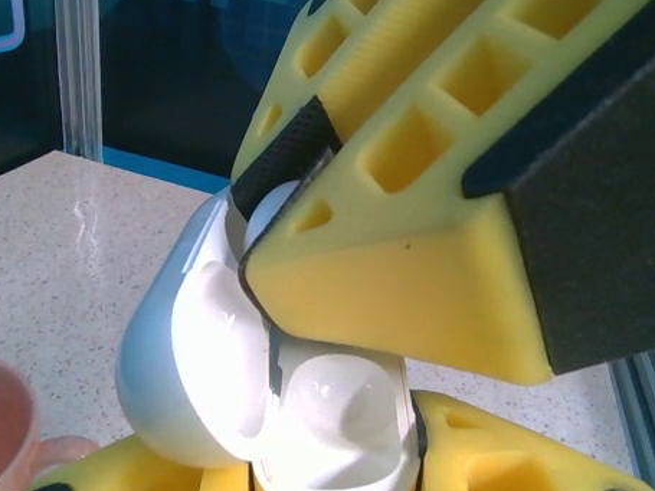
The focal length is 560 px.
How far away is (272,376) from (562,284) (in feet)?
0.125

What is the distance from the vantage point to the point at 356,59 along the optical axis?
81 mm

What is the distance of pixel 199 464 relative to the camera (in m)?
0.064

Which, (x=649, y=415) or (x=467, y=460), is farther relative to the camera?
(x=649, y=415)

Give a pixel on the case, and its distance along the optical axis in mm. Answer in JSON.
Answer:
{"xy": [315, 439], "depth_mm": 71}

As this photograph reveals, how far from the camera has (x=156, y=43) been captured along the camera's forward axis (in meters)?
0.709

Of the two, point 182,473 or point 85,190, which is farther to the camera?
point 85,190

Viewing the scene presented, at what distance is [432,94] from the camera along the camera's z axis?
0.210 feet

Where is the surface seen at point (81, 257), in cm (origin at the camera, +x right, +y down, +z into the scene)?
(-24.4, 1.1, 55.5)

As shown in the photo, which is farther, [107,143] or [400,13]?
[107,143]

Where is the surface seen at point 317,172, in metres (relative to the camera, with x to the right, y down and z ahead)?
(-0.001, -0.010, 0.078)

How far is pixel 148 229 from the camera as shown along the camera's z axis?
61.6 cm

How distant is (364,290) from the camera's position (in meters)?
0.067

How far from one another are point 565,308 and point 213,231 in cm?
4.6

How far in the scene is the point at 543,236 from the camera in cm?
5.5

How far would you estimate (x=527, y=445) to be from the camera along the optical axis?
0.227 ft

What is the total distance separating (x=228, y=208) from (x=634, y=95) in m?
0.058
